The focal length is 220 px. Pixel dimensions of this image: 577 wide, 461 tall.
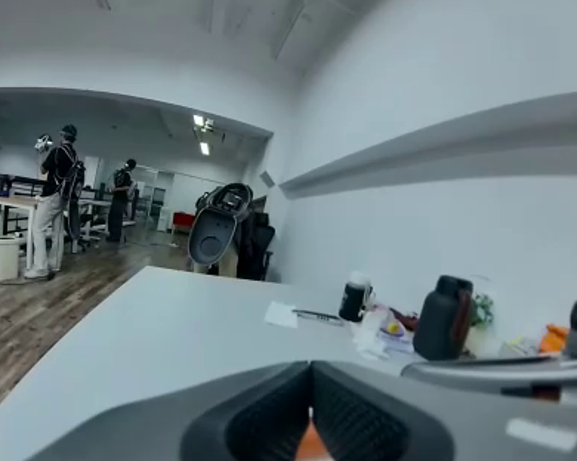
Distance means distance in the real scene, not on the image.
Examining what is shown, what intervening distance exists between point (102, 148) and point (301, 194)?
461.2 cm

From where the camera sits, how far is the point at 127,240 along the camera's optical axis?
4.14 meters

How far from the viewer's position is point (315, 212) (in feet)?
6.04

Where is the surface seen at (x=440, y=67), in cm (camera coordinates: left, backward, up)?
(-59.0, -68.4, 67.3)

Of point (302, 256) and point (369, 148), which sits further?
point (302, 256)

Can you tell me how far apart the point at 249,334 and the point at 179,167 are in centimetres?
473.5

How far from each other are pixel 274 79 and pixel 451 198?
272.4cm

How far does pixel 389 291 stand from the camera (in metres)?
0.92

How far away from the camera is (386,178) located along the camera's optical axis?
1.11 metres

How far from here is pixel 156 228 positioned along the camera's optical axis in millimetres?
4435

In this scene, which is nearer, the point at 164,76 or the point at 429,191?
the point at 429,191

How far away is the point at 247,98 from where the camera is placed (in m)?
2.51

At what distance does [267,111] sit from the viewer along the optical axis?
2596 millimetres

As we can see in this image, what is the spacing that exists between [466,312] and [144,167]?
536.2 cm

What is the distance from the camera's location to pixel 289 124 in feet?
8.86

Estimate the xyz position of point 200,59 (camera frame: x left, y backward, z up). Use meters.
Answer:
(1.064, -2.284, 2.060)

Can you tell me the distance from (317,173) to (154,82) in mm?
2199

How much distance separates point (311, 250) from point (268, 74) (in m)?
2.34

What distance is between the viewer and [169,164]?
4.32 metres

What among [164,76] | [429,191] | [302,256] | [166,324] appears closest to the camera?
[166,324]

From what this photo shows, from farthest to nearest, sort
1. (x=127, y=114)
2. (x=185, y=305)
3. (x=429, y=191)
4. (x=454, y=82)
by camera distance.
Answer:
(x=127, y=114), (x=429, y=191), (x=454, y=82), (x=185, y=305)

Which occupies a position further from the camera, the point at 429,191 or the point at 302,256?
the point at 302,256

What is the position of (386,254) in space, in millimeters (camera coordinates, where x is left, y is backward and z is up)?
(-466, -993, -111)
